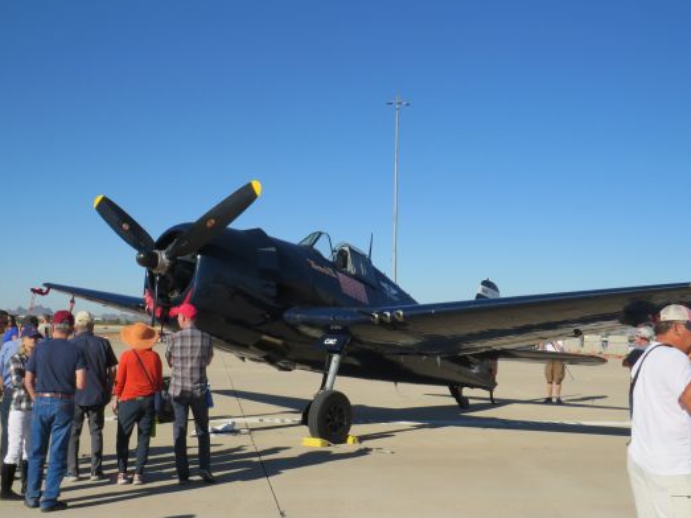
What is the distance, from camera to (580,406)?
15.7 m

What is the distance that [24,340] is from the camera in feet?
20.5

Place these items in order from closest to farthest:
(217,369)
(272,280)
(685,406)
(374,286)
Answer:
1. (685,406)
2. (272,280)
3. (374,286)
4. (217,369)

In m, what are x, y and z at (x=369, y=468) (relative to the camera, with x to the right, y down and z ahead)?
(0.28, 2.43, 7.60)

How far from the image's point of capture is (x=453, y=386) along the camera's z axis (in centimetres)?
1366

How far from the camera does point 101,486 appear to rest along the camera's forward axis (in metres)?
6.42

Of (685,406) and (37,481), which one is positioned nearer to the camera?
(685,406)

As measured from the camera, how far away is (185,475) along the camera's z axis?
6520 millimetres

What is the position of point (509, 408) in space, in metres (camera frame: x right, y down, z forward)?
(3.65, 3.35, 14.74)

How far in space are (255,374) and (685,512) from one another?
20.7 meters

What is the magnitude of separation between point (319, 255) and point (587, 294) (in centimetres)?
422

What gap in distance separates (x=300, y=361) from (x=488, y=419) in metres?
4.16

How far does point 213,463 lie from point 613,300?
17.2 feet

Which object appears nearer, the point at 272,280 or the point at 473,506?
the point at 473,506

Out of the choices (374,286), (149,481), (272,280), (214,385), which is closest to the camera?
(149,481)

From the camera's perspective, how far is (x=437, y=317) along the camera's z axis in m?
9.34

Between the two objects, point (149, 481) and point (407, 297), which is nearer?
point (149, 481)

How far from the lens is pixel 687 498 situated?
330cm

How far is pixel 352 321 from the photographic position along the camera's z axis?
9.66 m

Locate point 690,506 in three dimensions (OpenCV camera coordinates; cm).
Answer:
(170, 123, 328)

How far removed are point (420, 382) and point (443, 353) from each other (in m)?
0.96

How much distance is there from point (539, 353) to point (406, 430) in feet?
13.9

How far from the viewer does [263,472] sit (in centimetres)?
719
